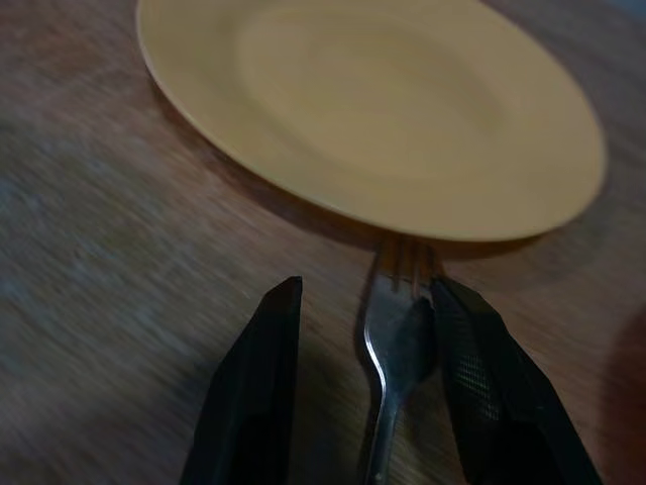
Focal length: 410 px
Say the depth of the spot at pixel (492, 118). Give it in millimetres. A rough figure will do.
202 mm.
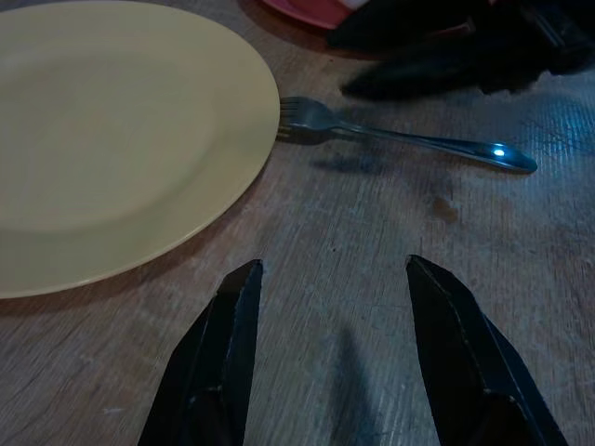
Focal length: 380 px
Say the depth of the spot at pixel (581, 55). Give it in millimetres. A rough figure will do.
139 mm.
